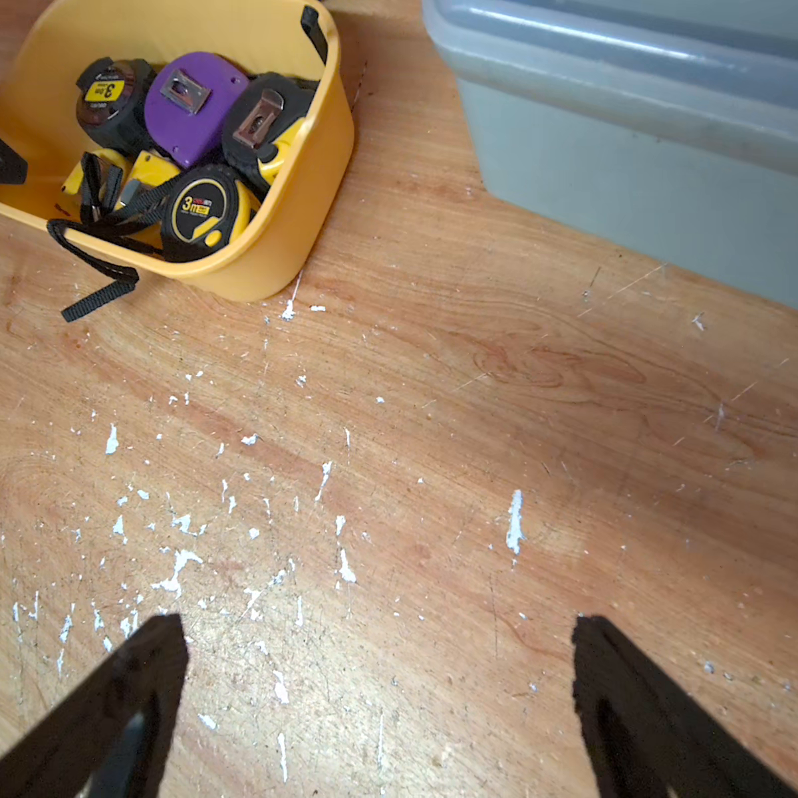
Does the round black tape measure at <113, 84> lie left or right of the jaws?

Left

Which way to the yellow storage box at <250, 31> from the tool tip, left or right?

Left

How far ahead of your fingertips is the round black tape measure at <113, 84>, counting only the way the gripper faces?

32.1 cm

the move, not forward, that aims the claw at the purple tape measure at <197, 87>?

13.3 cm left, then 12.4 cm up

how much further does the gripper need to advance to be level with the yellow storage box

29.4 cm

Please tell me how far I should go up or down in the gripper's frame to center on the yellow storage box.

15.3 cm up

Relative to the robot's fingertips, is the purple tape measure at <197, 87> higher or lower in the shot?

Higher

